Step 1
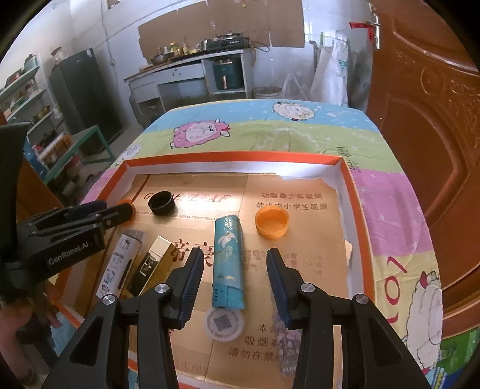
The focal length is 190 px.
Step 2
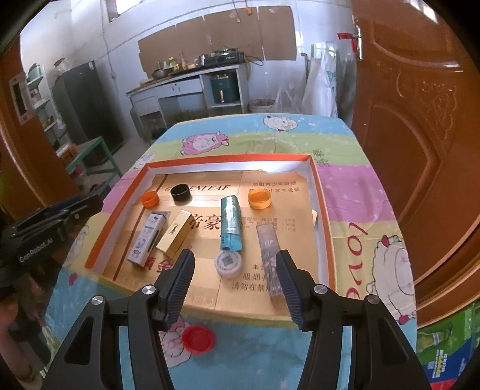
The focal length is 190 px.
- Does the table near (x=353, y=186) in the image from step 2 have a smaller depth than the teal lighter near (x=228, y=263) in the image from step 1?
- no
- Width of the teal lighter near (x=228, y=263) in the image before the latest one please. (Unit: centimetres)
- 2.3 cm
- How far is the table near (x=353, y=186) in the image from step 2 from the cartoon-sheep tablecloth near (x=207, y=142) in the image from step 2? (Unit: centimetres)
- 32.4 cm
